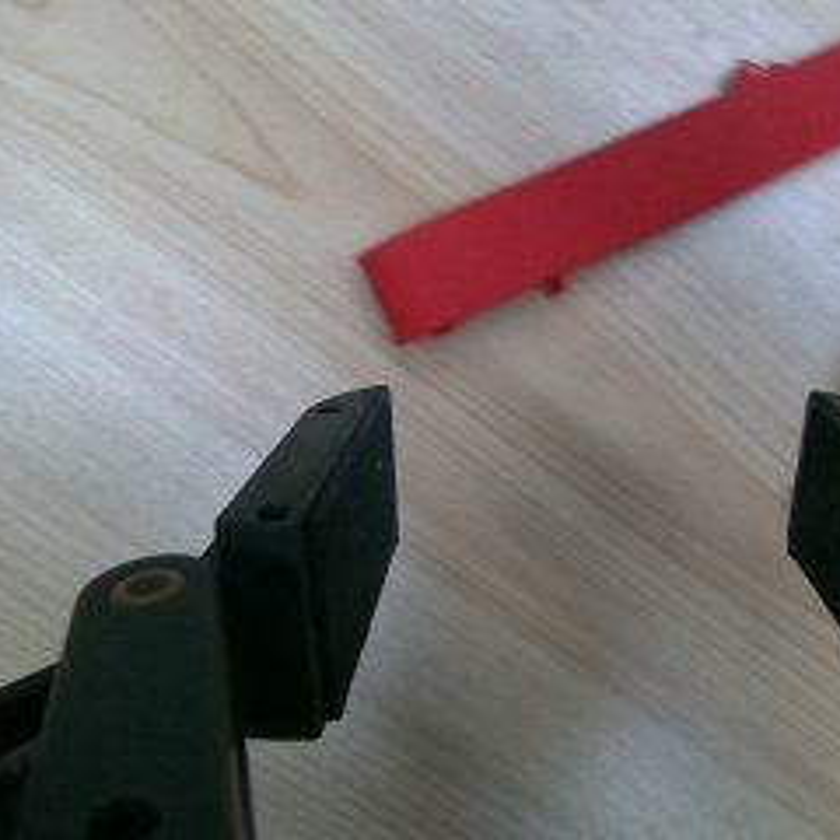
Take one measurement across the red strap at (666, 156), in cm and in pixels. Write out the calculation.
True size ≈ 1.6 cm
Edge pixels: (651, 124), (696, 215)
Size in the image = √((696 − 651)² + (215 − 124)²) = 102 px
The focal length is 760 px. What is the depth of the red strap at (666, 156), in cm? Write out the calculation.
Distance = focal length × true size ÷ size in the image = 760 × 1.6 ÷ 102 = 11.9 cm
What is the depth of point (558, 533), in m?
0.136
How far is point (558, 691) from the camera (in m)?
0.139
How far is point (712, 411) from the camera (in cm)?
13.6
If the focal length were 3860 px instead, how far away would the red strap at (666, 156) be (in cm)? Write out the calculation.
Distance = focal length × true size ÷ size in the image = 3860 × 1.6 ÷ 102 = 60.5 cm
